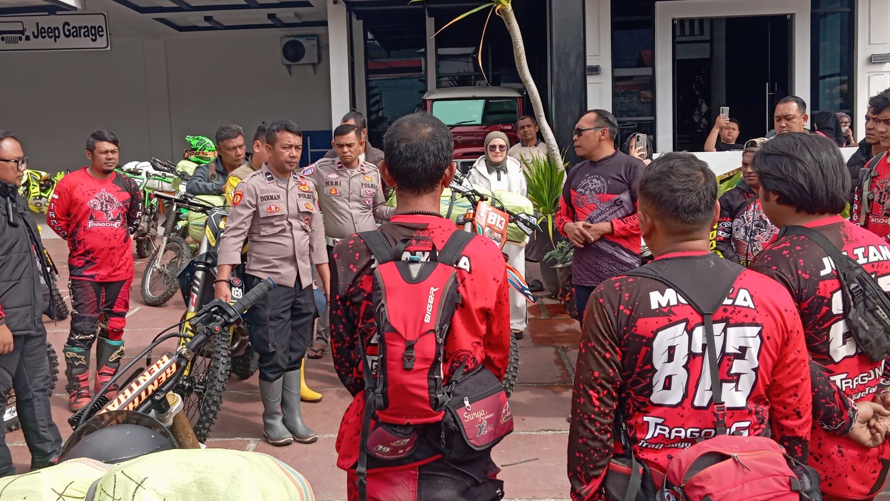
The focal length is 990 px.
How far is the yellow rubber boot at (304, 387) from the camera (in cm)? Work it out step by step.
Endpoints: (301, 361), (322, 400)
Physical size ≈ 27.3 cm
Size in pixels = √((322 - 301)² + (400 - 361)²) = 44 px
Distance = focal length · physical size / size in pixels = 990 · 27.3 / 44 = 614.2 cm
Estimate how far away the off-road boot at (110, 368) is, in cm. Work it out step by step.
Endpoints: (100, 337), (97, 392)
Physical size ≈ 34.7 cm
Size in pixels = √((100 - 97)² + (392 - 337)²) = 55 px
Distance = focal length · physical size / size in pixels = 990 · 34.7 / 55 = 624.6 cm
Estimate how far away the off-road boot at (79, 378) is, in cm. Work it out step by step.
Endpoints: (75, 346), (80, 409)
Physical size ≈ 38.8 cm
Size in pixels = √((80 - 75)² + (409 - 346)²) = 63 px
Distance = focal length · physical size / size in pixels = 990 · 38.8 / 63 = 609.7 cm
